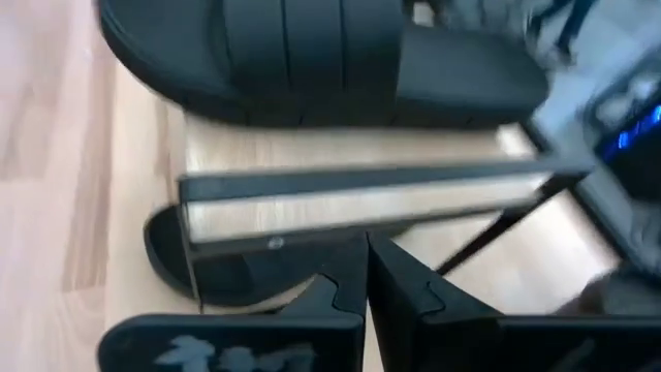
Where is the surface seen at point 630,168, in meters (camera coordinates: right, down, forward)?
(1.827, -0.112, 2.021)

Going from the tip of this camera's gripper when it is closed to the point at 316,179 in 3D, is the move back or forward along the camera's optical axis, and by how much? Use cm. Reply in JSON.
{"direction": "forward", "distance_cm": 2.6}

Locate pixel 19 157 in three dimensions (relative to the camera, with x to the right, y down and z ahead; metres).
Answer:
(-0.257, -0.024, 0.271)

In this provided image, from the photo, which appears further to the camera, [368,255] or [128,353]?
[368,255]

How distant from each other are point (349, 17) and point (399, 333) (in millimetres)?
122

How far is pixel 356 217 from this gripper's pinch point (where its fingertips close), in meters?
0.044

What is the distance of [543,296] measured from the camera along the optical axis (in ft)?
1.135

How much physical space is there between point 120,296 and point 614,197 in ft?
8.680

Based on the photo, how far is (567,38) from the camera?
270.5cm

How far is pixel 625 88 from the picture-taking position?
90.74 inches

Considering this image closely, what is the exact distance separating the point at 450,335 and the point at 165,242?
0.793 ft

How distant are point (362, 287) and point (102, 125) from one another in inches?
13.29

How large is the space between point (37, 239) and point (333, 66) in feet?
0.832

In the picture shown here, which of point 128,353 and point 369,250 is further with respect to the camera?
point 369,250

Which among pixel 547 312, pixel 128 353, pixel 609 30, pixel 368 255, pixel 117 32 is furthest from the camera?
pixel 609 30

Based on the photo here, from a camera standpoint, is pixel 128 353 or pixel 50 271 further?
pixel 50 271

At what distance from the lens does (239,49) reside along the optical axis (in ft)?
0.442

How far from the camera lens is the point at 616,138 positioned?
206.0cm

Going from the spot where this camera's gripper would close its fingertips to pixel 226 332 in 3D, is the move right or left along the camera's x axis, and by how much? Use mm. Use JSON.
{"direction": "left", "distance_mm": 22}

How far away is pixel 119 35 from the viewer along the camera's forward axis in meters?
0.136

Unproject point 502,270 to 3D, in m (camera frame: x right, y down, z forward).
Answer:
(0.180, 0.087, 0.350)

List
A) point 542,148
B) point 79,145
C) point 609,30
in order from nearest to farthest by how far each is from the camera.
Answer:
point 79,145
point 542,148
point 609,30

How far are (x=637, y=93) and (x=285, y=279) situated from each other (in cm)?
301.7

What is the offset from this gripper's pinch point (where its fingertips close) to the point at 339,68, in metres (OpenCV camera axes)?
(-0.007, -0.071, 0.038)

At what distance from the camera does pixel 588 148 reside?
7.185ft

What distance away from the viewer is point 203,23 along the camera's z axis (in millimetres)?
154

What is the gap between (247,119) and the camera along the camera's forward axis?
0.514 ft
